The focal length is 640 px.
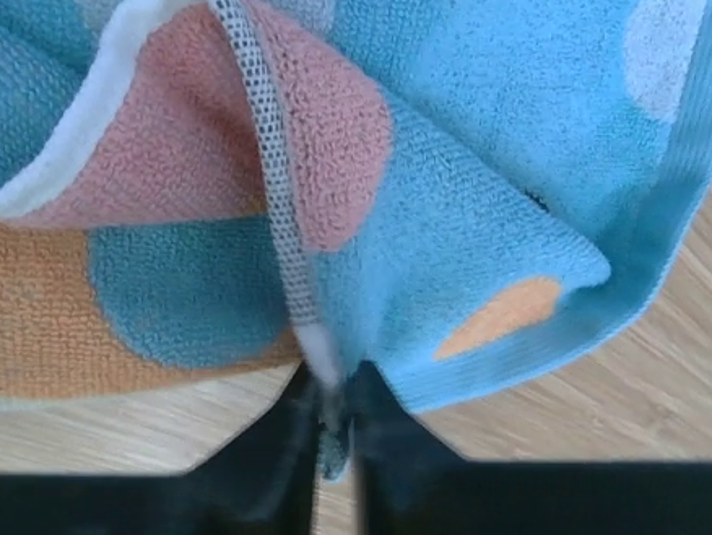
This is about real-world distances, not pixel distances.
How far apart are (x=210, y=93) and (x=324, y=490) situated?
4.96 inches

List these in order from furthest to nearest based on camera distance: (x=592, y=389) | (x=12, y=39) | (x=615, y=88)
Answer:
1. (x=592, y=389)
2. (x=615, y=88)
3. (x=12, y=39)

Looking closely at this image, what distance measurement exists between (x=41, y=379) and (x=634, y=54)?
0.16m

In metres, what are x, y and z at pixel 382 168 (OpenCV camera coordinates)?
(0.005, -0.019, 0.127)

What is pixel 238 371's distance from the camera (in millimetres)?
139

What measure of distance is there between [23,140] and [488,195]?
93mm

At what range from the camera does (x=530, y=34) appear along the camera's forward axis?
15.4 cm

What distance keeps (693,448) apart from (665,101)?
0.18 metres

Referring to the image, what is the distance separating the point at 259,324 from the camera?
5.43 inches

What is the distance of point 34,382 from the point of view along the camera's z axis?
0.12 metres

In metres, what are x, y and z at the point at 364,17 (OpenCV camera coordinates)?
(0.002, -0.051, 0.133)

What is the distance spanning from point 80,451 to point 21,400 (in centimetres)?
3.6

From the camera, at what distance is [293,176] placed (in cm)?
11.5

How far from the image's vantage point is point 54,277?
4.60 inches

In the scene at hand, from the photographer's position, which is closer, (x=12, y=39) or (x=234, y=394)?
(x=12, y=39)

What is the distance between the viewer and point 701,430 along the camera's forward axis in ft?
0.92

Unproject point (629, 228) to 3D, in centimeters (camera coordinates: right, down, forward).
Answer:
(8.0, -1.1, 18.6)

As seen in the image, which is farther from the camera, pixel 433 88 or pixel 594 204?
pixel 594 204

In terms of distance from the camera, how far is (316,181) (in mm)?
118

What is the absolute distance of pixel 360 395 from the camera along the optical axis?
113 millimetres

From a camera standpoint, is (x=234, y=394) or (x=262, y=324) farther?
(x=234, y=394)

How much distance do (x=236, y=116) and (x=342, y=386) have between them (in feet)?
0.18

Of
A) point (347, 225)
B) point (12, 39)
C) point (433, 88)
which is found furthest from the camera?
point (433, 88)
